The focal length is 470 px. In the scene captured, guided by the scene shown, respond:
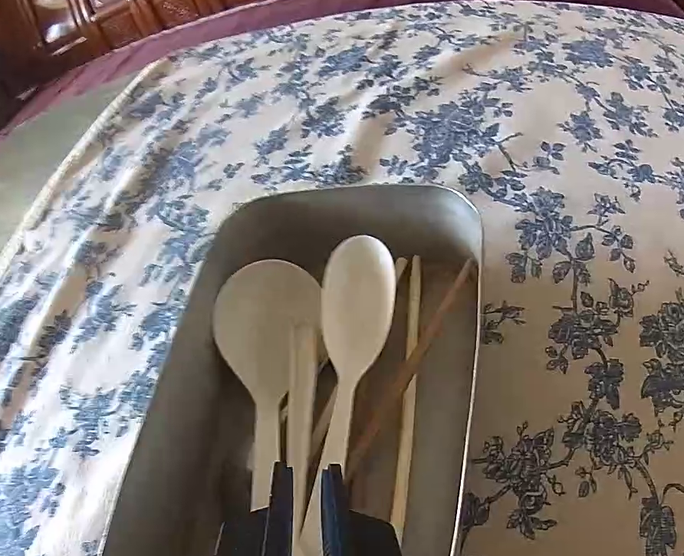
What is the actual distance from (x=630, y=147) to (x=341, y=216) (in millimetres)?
210

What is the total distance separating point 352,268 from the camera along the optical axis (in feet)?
0.63

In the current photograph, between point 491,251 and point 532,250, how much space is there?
0.02 m

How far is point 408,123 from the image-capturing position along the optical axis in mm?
333

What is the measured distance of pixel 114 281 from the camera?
0.31 meters

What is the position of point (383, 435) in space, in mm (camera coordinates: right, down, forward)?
(18, 66, 192)

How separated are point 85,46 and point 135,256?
4.705 ft

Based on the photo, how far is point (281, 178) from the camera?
0.32 m

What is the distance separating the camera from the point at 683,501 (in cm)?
14.0

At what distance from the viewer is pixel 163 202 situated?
34.7 centimetres

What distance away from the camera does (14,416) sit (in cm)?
26.0

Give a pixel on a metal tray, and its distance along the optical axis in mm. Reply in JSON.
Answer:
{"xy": [468, 383], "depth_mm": 198}

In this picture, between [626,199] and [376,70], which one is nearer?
[626,199]

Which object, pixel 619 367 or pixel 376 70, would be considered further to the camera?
pixel 376 70

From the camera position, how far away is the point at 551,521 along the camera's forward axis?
0.501 feet

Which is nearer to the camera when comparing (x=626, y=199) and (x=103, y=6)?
(x=626, y=199)

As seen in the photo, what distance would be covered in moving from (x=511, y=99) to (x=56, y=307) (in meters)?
0.38

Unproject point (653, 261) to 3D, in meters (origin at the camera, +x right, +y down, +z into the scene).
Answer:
(0.166, -0.016, 0.213)
